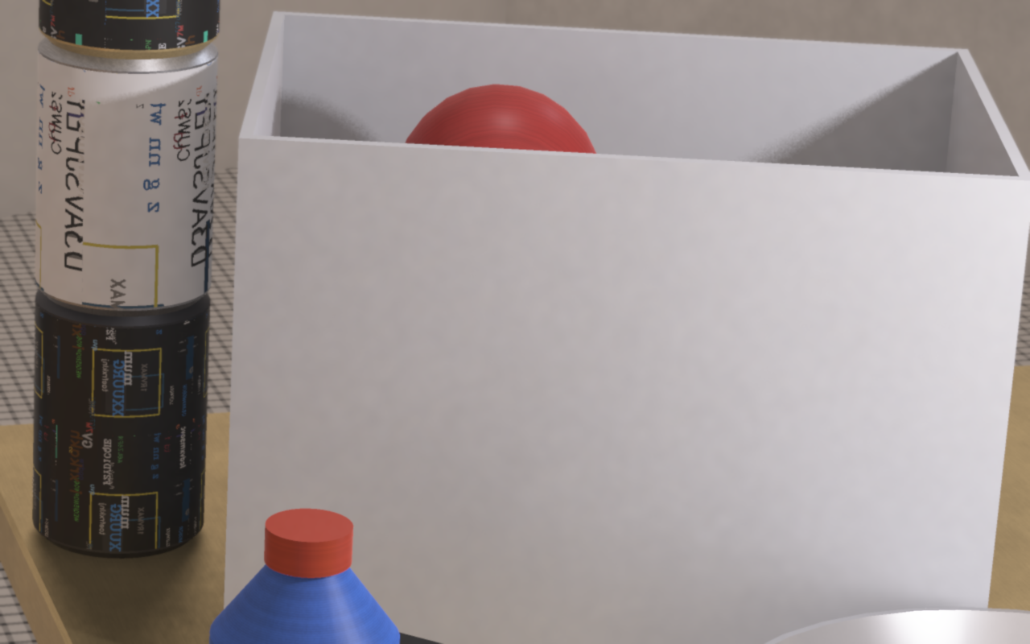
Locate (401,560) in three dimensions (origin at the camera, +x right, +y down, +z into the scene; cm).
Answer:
(-4.4, 9.3, 135.2)

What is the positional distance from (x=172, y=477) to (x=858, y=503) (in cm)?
30.4

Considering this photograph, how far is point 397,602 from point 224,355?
2.829 meters

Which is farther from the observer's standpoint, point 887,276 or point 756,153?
point 756,153

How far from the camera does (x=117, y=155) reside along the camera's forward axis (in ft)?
4.607

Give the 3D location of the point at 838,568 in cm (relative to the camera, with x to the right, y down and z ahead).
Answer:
(12.7, 9.7, 135.3)

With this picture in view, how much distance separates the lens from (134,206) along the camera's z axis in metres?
1.412

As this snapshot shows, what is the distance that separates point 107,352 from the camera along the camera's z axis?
4.710 ft

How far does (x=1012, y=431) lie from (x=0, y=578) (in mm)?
1981

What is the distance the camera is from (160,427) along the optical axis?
1452mm

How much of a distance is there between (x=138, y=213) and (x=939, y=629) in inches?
14.39

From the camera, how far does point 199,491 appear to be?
4.869ft

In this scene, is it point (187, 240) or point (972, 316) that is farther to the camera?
point (187, 240)

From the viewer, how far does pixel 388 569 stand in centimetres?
135.3

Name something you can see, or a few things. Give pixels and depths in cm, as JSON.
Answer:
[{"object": "can", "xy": [119, 429], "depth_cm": 144.7}]

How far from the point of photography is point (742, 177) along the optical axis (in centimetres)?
130.2

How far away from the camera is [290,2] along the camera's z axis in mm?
4919

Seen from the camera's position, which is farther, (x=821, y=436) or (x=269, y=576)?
(x=821, y=436)
